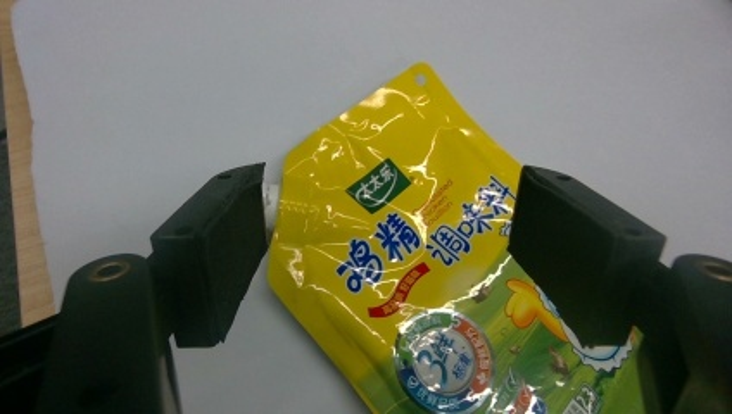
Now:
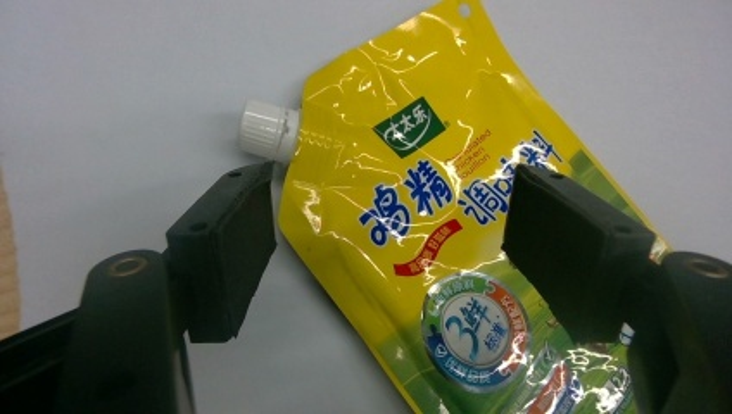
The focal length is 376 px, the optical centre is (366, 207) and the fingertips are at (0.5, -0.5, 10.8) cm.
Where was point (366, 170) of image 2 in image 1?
[340, 227]
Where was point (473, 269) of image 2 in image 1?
[439, 308]
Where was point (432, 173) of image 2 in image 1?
[400, 223]
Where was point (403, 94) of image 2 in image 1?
[370, 157]
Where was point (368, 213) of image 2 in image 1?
[344, 264]
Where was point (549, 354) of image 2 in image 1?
[513, 378]
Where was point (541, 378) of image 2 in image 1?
[507, 402]
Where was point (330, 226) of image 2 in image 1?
[311, 280]
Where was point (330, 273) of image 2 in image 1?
[314, 320]
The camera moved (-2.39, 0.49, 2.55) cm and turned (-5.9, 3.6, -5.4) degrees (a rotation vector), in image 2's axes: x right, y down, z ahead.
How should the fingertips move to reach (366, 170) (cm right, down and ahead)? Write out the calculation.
In image 1: (340, 227)
Lens distortion: small
Corrected for the turn = (340, 227) rotated by (5.9, -3.6, 5.4) degrees = (316, 185)
Shift in x = 316 - 366 = -50 px
Pixels from centre = 316 - 366 = -50 px
Depth = (focal length · move right - pixels from centre · move ahead) / shift = (376 · (-2.39) - (-50) · 2.55) / (-50) = (-898.64 - (-127.5)) / (-50) = -771.14 / (-50) = 15.4 cm
Right of the camera = (x - centre x) · depth / focal length = (366 - 366) · 15.4 / 376 = 0.0 cm
Down from the camera = (y - centre y) · depth / focal length = (170 - 207) · 15.4 / 376 = -1.5 cm
Offset = (right, down, depth) - fingertips = (0.0, -1.5, 15.4) - (0.5, -0.5, 10.8) = (-0.5, -1.0, 4.6) cm
Would closing now pinch that exact spot? no
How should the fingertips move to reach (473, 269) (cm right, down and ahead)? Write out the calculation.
In image 1: (439, 308)
Lens distortion: small
Corrected for the turn = (439, 308) rotated by (5.9, -3.6, 5.4) degrees = (406, 272)
Shift in x = 406 - 473 = -67 px
Pixels from centre = 406 - 366 = 40 px
Depth = (focal length · move right - pixels from centre · move ahead) / shift = (376 · (-2.39) - 40 · 2.55) / (-67) = (-898.64 - 102) / (-67) = -1000.64 / (-67) = 14.9 cm
Right of the camera = (x - centre x) · depth / focal length = (473 - 366) · 14.9 / 376 = 4.2 cm
Down from the camera = (y - centre y) · depth / focal length = (269 - 207) · 14.9 / 376 = 2.5 cm
Offset = (right, down, depth) - fingertips = (4.2, 2.5, 14.9) - (0.5, -0.5, 10.8) = (3.7, 3.0, 4.1) cm
Would closing now pinch that exact spot? no
